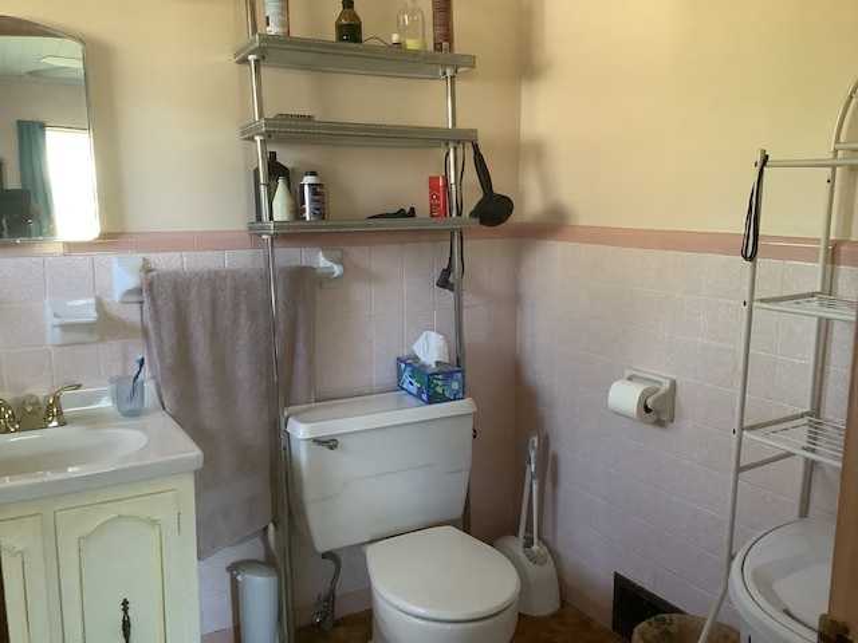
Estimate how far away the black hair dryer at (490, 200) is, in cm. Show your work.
Opposite edges: (476, 142), (474, 218)
True span across the view: about 23.2 cm
Span in pixels = sqrt((476 - 474)^2 + (218 - 142)^2) = 76 px
Focal length: about 710 px
Depth = focal length * true span / span in pixels = 710 * 23.2 / 76 = 216.7 cm
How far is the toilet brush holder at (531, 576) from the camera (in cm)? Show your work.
Opposite edges: (515, 535), (547, 616)
True span across the view: about 28.6 cm
Span in pixels = sqrt((547 - 515)^2 + (616 - 535)^2) = 87 px
Depth = focal length * true span / span in pixels = 710 * 28.6 / 87 = 233.4 cm
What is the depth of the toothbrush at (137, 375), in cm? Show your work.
Opposite edges: (142, 356), (131, 399)
True span across the view: about 12.1 cm
Span in pixels = sqrt((142 - 131)^2 + (399 - 356)^2) = 44 px
Depth = focal length * true span / span in pixels = 710 * 12.1 / 44 = 195.2 cm
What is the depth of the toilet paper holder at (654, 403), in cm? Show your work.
Opposite edges: (628, 368), (672, 422)
True span across the view: about 19.4 cm
Span in pixels = sqrt((672 - 628)^2 + (422 - 368)^2) = 70 px
Depth = focal length * true span / span in pixels = 710 * 19.4 / 70 = 196.8 cm
